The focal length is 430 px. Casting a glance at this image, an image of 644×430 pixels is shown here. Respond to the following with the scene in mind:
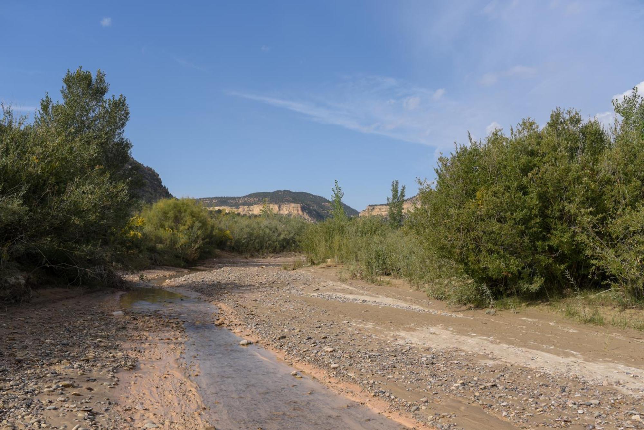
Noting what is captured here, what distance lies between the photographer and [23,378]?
524cm

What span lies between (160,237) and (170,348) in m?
20.0

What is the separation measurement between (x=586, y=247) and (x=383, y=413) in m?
7.21

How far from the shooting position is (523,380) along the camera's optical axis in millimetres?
5828

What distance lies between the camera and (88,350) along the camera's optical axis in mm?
6836

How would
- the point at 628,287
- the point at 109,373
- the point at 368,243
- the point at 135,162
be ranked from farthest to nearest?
the point at 135,162 > the point at 368,243 > the point at 628,287 > the point at 109,373

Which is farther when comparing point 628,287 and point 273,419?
point 628,287

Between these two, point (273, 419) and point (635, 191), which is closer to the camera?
point (273, 419)

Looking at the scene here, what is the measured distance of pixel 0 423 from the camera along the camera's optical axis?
4.06m

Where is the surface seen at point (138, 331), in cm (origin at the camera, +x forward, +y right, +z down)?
(874, -376, 238)

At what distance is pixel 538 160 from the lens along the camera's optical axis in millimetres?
10992

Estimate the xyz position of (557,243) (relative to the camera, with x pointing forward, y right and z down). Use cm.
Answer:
(986, 545, 66)

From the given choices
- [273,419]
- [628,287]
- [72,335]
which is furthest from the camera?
[628,287]

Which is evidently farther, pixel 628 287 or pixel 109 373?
pixel 628 287

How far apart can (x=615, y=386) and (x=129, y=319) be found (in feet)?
30.6

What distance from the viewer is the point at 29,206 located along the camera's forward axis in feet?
33.5

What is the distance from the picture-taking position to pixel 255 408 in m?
5.18

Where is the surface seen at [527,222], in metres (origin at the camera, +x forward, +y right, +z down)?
(10.27, 4.94, 0.17)

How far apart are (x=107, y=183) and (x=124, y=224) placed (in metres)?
1.97

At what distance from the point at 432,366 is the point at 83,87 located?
63.3 feet

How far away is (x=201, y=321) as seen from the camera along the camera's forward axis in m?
10.4

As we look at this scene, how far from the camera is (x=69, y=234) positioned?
1158cm

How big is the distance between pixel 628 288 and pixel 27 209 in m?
13.2
